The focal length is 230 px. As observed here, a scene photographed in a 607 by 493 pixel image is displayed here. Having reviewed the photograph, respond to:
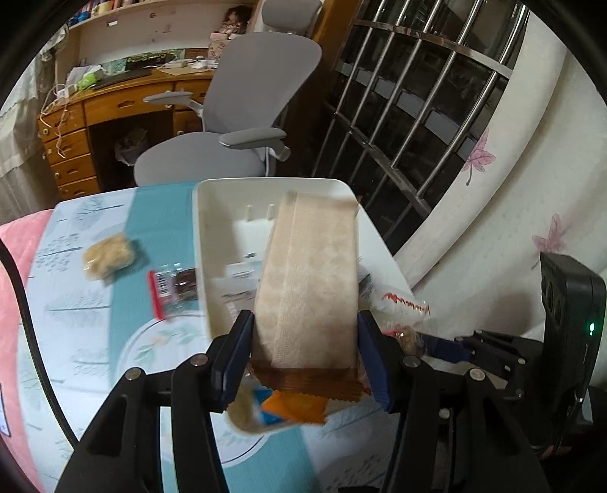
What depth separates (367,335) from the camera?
0.097 meters

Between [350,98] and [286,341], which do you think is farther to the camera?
[350,98]

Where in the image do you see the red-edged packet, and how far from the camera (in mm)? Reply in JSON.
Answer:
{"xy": [174, 284], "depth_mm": 281}

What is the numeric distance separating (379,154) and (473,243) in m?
0.415

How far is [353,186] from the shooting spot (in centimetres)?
72.9

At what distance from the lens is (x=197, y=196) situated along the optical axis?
0.915ft

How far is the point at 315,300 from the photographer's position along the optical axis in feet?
0.385

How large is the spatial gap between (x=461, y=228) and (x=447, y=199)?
0.040 metres

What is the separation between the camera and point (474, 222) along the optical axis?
0.870 feet

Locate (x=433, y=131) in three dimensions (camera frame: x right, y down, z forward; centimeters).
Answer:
(30.5, -29.2, 42.2)

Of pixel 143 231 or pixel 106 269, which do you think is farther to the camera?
pixel 143 231

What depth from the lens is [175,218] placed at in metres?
0.359

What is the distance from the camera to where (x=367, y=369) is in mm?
88

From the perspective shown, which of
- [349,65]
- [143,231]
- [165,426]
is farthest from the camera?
[349,65]

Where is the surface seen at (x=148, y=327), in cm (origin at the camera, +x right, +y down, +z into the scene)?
(-20.0, 9.1, 24.7)

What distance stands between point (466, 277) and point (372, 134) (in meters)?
0.498

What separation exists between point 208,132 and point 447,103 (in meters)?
0.942

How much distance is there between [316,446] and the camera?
0.216 metres
